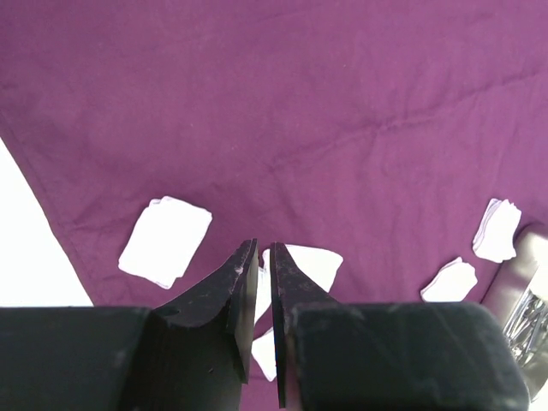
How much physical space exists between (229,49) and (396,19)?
6.57 inches

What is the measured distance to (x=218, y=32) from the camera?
0.885 ft

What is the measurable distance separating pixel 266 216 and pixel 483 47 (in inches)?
11.60

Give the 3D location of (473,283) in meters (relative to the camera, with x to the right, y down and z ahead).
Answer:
(0.249, 0.093, 0.418)

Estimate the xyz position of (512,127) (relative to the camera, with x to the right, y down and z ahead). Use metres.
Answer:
(0.280, -0.099, 0.393)

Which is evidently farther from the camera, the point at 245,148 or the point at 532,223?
the point at 532,223

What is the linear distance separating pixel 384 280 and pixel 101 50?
35.2 centimetres

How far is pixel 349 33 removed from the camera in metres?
0.305

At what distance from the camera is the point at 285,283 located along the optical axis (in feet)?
0.309

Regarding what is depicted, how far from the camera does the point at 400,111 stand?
340 mm

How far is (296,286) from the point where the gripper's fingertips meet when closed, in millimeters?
59

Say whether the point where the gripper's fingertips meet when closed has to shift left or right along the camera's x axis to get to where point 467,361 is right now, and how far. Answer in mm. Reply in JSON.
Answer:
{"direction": "right", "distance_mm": 23}

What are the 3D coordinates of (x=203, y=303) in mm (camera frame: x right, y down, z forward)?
(-17, 22, 80)

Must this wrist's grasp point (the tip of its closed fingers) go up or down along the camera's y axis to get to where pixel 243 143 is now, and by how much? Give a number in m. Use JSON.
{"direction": "up", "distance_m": 0.076}

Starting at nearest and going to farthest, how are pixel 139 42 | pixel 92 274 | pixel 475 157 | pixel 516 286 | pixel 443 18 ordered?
pixel 139 42 → pixel 92 274 → pixel 443 18 → pixel 475 157 → pixel 516 286

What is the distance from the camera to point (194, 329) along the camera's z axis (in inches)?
1.95

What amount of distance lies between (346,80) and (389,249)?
0.616ft

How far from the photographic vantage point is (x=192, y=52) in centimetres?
26.7

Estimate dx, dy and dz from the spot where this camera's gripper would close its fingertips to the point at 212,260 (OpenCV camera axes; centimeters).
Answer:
(-5.4, 3.1, 16.5)

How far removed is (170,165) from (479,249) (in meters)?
0.370

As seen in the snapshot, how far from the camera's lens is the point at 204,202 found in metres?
0.299

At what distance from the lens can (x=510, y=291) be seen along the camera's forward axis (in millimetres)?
419

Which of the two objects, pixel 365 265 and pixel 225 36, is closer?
pixel 225 36

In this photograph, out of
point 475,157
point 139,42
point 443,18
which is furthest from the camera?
point 475,157

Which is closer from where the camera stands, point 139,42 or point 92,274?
point 139,42

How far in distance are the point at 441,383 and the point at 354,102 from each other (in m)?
0.322

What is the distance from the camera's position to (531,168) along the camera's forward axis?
0.419m
